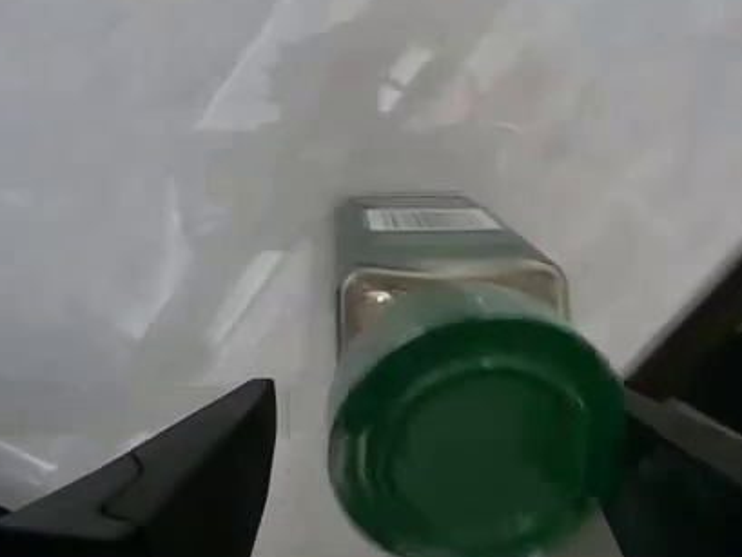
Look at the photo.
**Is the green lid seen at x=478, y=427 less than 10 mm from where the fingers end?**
No.

